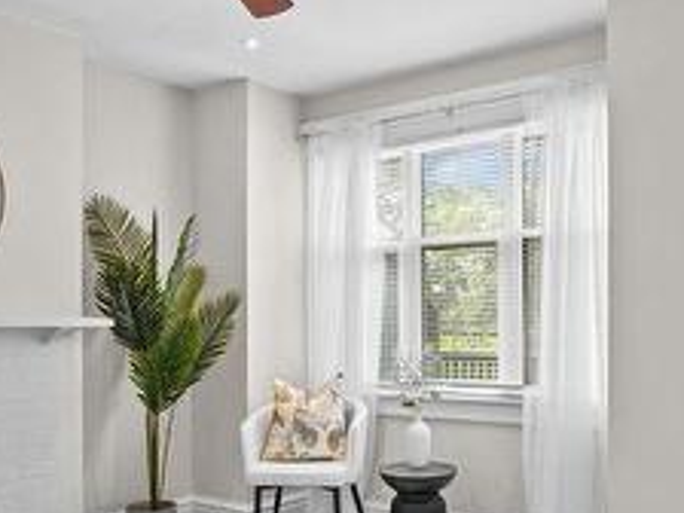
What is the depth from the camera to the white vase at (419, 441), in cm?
397.7
